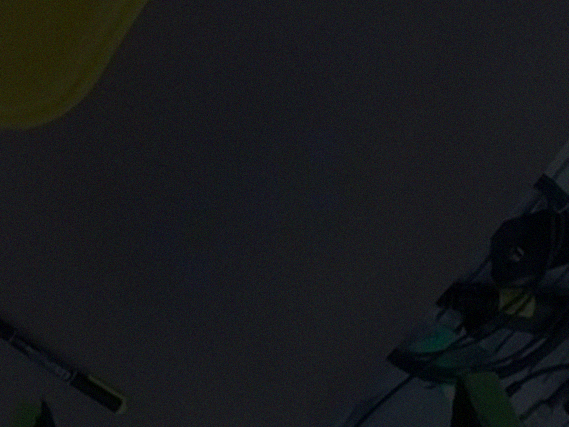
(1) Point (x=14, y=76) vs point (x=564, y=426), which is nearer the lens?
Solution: Point (x=14, y=76).
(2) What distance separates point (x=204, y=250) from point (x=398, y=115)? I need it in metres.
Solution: About 0.147 m.
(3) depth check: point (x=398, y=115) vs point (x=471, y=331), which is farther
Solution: Point (x=471, y=331).
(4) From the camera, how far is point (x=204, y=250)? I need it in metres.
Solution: About 0.450 m.
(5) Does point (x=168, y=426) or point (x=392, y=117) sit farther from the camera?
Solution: Point (x=168, y=426).
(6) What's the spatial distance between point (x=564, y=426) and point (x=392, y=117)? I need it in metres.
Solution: About 0.546 m.
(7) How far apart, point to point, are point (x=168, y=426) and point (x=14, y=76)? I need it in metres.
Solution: About 0.368 m.
